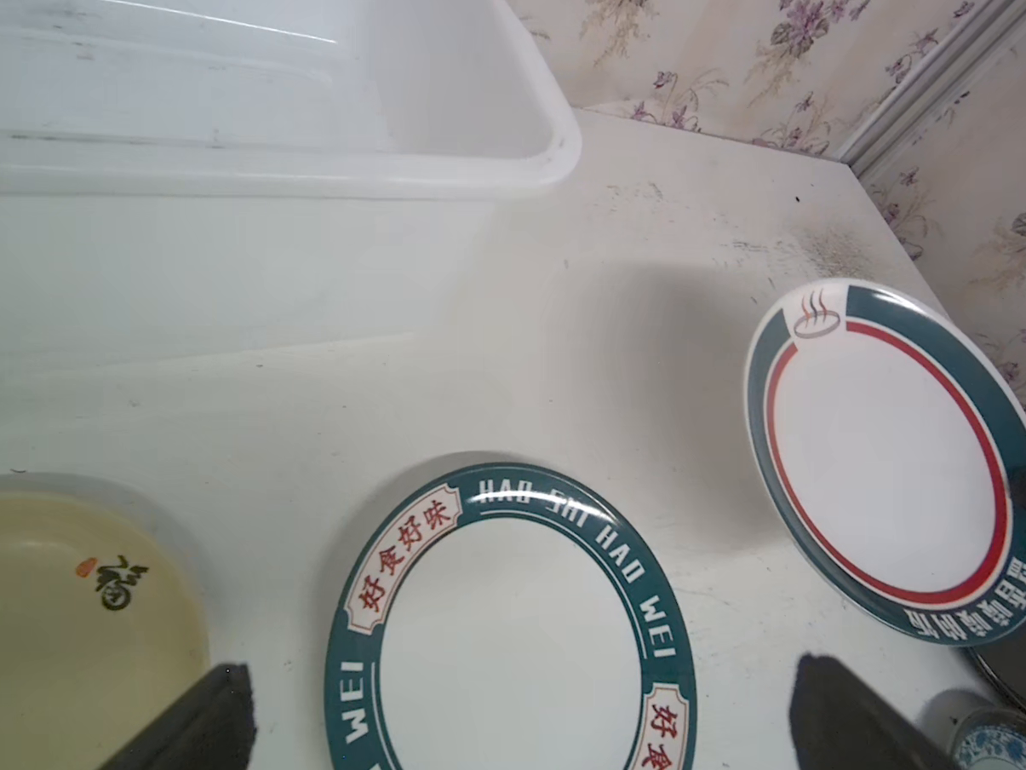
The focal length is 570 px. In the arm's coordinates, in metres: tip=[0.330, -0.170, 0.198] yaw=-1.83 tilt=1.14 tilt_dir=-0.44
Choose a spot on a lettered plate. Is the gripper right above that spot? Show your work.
Lettered plate: pixel (507, 676)
Where the gripper would land: (370, 762)
Offset right in the picture ~ 0.059 m
Offset up in the picture ~ 0.033 m
Picture right, in the arm's axes = (cos(yaw), sin(yaw)) = (cos(-1.83), sin(-1.83)) = (-0.256, -0.967)
Picture up, in the arm's axes = (-sin(yaw), cos(yaw)) = (0.967, -0.256)
Move = offset right * picture right + offset up * picture up = 0.059 * (-0.256, -0.967) + 0.033 * (0.967, -0.256) = (0.017, -0.066) m
Goal = tip + move = (0.330, -0.170) + (0.017, -0.066) = (0.347, -0.236) m
Length of the move = sqrt(0.017**2 + (-0.066)**2) = 0.068 m
Lined up (within 0.02 m)? 0.068 >= 0.02, so no
